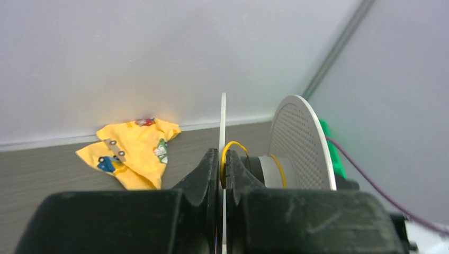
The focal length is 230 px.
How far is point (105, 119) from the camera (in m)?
0.647
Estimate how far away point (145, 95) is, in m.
0.650
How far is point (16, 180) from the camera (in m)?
0.503
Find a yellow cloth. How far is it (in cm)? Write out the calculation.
Location: (128, 155)
Edges: (98, 137), (167, 162)
Size in the image = sqrt((167 - 98)**2 + (162 - 137)**2) = 73 px
Real size ~ 20.5 cm
Distance = focal length * real size / size in the image = 230 * 20.5 / 73 = 64.6 cm
